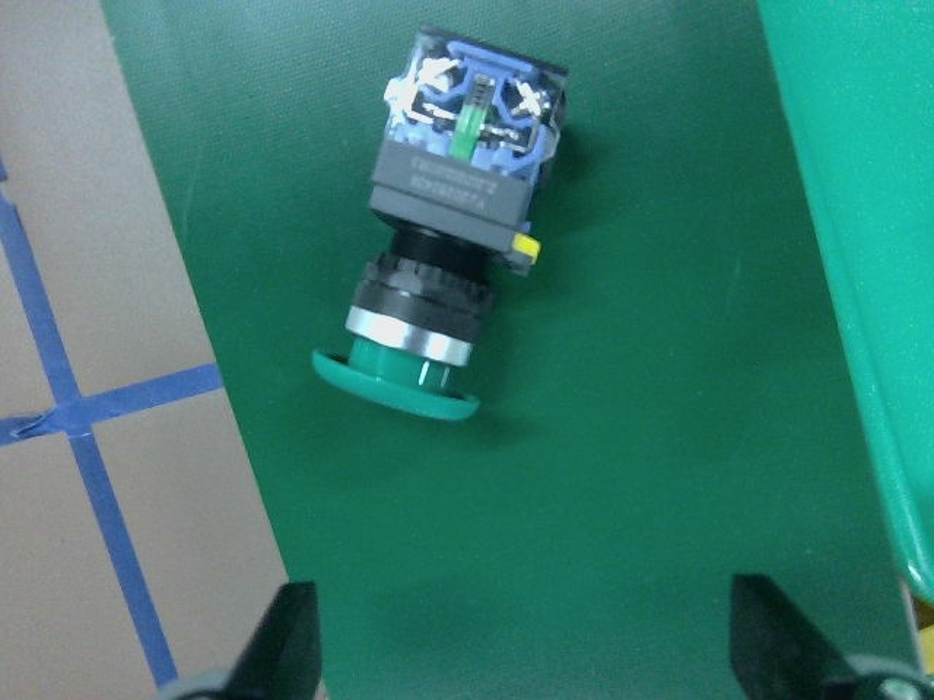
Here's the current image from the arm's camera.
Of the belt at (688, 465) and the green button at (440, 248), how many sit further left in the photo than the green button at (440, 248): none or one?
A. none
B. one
A
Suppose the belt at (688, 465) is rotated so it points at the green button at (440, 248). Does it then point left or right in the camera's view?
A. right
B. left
B
